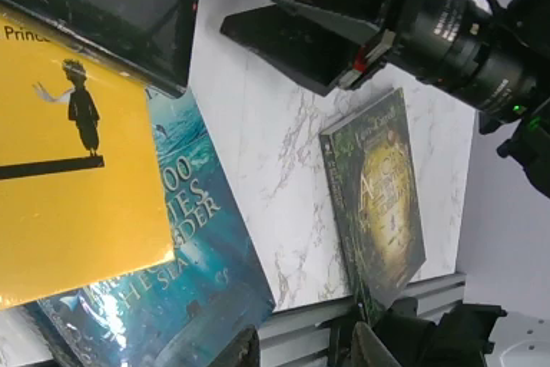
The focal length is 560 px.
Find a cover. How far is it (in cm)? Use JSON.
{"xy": [365, 149], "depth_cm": 54.8}
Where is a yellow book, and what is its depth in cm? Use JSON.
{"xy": [3, 188], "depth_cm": 24.1}
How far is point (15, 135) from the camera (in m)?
0.245
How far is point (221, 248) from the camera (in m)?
0.384
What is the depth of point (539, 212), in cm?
83.2
